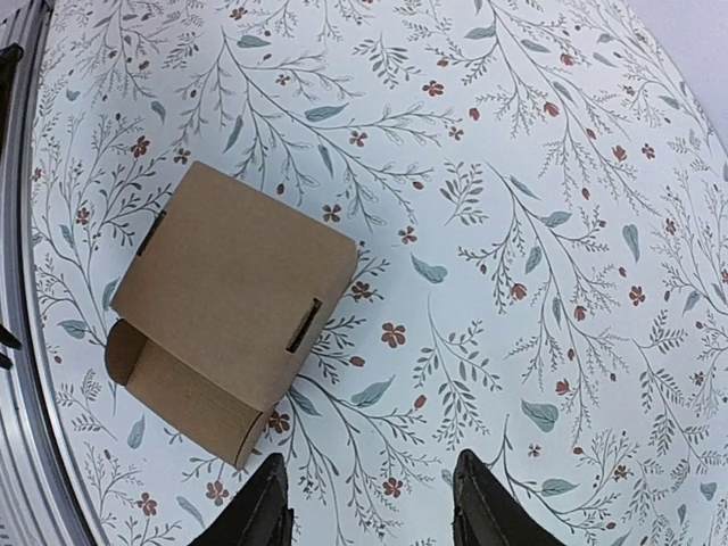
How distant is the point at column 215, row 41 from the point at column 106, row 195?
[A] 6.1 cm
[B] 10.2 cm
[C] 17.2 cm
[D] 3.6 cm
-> C
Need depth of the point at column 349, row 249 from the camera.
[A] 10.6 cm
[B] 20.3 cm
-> B
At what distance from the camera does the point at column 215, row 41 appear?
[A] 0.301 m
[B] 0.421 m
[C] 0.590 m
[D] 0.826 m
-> A
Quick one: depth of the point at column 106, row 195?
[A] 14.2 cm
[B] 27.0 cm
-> B
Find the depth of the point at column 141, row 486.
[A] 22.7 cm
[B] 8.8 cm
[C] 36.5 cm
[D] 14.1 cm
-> A
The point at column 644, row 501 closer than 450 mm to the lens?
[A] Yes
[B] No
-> A
